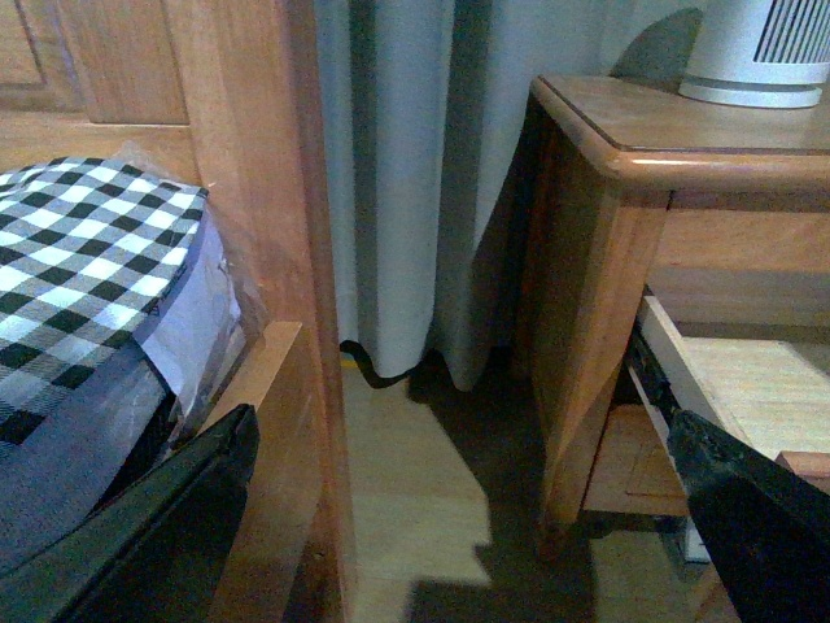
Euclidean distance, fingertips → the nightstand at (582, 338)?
14.6 in.

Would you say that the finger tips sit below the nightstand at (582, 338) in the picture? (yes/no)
Yes.

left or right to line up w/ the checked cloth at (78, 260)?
Left.

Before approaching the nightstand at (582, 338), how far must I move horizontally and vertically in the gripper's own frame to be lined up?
Right: 5.4 in, down: 6.6 in.

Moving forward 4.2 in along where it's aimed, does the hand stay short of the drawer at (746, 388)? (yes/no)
Yes.

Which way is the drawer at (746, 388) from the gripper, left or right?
Right.

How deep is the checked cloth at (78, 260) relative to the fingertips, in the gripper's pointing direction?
4.9 in.

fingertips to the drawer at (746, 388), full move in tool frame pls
Right: 9.3 in, down: 6.4 in, forward: 8.8 in.

